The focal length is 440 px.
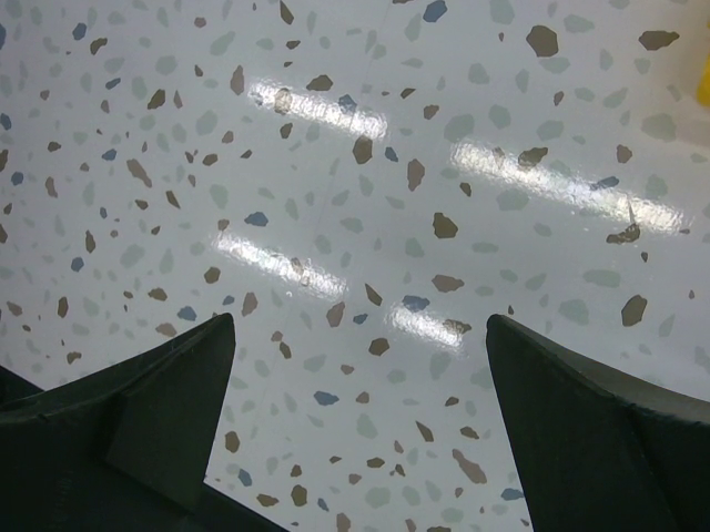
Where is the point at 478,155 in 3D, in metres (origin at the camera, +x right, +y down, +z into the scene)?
(0.075, -0.076, 0.283)

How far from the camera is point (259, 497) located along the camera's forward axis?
0.362 metres

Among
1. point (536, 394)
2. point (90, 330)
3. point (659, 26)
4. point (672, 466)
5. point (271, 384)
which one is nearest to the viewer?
point (672, 466)

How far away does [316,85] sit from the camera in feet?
1.011

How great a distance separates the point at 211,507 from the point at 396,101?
0.362 meters

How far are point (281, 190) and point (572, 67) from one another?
0.208 metres

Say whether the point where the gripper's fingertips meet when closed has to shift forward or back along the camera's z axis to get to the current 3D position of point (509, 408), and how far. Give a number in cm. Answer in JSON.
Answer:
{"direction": "back", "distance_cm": 2.3}

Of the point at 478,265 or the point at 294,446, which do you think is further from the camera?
the point at 294,446

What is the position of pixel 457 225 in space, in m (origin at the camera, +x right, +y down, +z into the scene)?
(0.063, -0.032, 0.292)

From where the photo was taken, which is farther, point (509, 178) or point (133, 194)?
point (133, 194)

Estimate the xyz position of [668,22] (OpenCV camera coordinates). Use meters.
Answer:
(0.174, -0.143, 0.246)

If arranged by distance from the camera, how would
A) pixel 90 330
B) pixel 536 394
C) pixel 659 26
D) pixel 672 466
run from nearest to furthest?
1. pixel 672 466
2. pixel 536 394
3. pixel 659 26
4. pixel 90 330

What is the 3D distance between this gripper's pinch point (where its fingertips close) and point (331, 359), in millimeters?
187

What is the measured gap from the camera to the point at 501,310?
29.1 centimetres

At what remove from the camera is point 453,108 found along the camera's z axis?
0.284 meters

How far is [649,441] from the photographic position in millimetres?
65

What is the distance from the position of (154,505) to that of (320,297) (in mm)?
236

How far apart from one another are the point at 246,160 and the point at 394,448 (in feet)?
0.797

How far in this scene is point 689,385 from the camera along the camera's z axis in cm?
26.4

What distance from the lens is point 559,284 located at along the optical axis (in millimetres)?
278

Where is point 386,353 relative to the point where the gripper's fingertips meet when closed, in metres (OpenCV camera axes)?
(0.018, 0.040, 0.167)

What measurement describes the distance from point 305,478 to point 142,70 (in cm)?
35.3

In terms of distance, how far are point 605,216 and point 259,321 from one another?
254 mm

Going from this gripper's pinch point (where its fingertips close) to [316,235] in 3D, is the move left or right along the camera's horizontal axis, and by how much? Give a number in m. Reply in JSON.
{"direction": "left", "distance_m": 0.033}

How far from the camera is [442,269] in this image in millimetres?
298

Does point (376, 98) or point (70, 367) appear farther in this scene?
point (70, 367)

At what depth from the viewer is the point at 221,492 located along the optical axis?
1.222 ft
